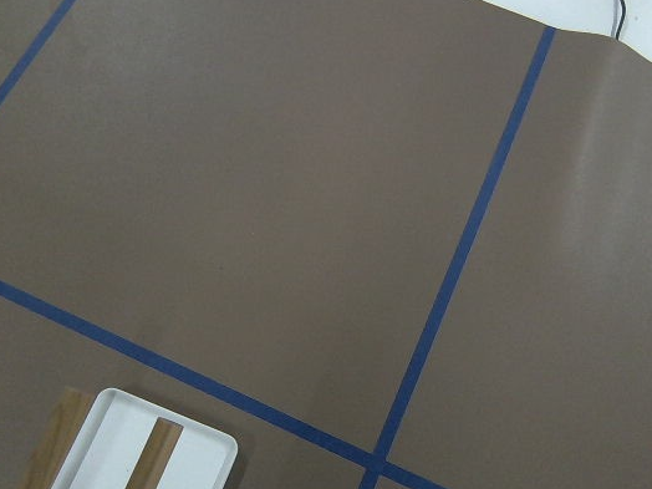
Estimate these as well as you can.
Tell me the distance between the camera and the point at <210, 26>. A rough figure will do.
Seen from the camera, the point at <210, 26> lies at a depth of 51 cm.
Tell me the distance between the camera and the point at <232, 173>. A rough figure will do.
Seen from the camera, the point at <232, 173> lies at a depth of 47 cm.
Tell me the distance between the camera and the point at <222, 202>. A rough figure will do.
Seen from the camera, the point at <222, 202> lies at a depth of 46 cm.
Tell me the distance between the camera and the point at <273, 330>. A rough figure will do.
Seen from the camera, the point at <273, 330> lies at a depth of 43 cm.
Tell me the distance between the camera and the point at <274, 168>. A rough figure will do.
Seen from the camera, the point at <274, 168> lies at a depth of 47 cm.
